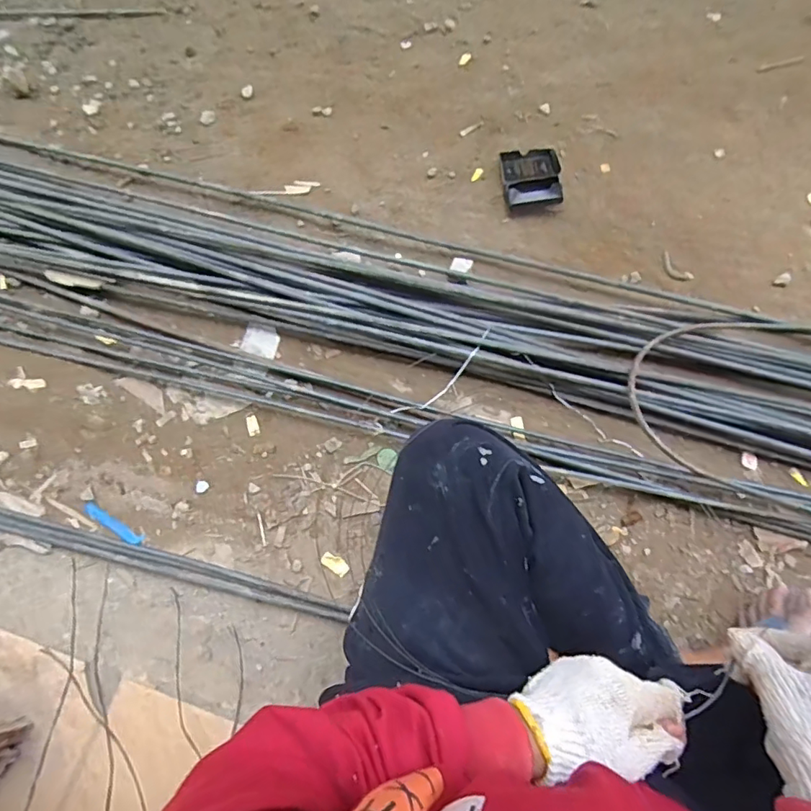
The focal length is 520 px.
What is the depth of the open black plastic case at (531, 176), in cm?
89.1
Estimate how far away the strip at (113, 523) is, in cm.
70.7
